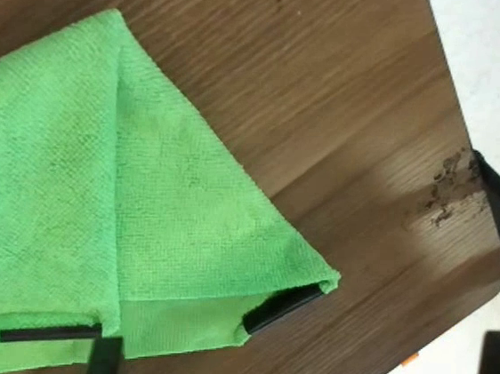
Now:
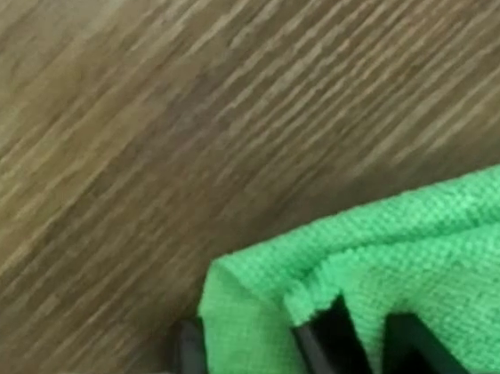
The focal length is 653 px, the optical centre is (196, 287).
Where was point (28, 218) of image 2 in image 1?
out of view
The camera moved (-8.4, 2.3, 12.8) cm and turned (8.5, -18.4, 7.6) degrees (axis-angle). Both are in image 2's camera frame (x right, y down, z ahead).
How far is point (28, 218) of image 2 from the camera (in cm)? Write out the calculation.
Same point in image 1: out of view, so can't triangulate
Depth ≈ 16.4 cm
